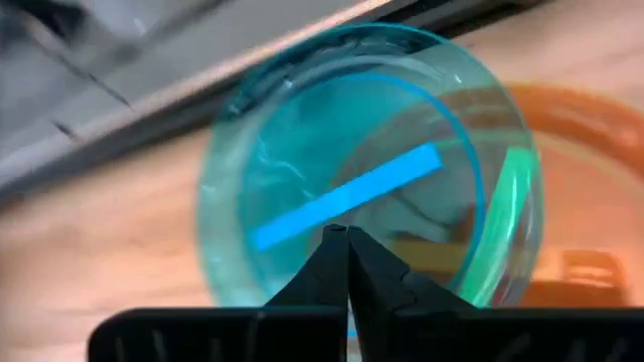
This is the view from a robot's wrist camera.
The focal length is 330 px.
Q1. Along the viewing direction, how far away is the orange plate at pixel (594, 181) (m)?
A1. 0.134 m.

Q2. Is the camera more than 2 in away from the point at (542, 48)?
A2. Yes.

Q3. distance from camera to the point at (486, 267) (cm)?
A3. 13.8 cm.

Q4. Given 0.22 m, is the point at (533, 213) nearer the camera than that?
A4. Yes.

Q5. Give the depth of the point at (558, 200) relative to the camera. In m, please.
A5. 0.138 m.

